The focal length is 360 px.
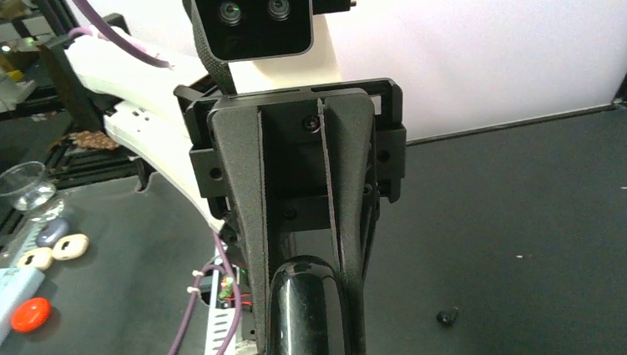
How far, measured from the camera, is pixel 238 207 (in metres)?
0.123

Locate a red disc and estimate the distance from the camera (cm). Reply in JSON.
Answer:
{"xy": [30, 315], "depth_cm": 50.7}

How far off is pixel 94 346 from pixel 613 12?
0.989m

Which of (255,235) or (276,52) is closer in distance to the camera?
(255,235)

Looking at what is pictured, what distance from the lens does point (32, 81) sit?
110.0 centimetres

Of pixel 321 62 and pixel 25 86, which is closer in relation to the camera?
pixel 321 62

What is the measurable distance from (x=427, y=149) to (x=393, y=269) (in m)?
0.275

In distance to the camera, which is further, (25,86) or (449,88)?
(25,86)

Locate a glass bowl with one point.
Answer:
[17,185]

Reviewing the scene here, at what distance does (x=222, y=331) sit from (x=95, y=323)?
0.640 ft

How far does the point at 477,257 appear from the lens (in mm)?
511

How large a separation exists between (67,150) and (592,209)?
1071mm

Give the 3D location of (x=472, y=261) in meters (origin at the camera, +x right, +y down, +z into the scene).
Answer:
(0.221, 0.116, 0.508)

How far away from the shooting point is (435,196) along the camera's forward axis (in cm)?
60.3

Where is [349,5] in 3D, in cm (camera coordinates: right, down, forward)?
(1.4, -6.6, 13.8)

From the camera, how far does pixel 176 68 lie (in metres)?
0.318

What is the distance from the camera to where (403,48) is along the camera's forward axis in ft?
2.103

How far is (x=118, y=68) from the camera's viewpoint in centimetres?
33.5

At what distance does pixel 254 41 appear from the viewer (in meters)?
0.141
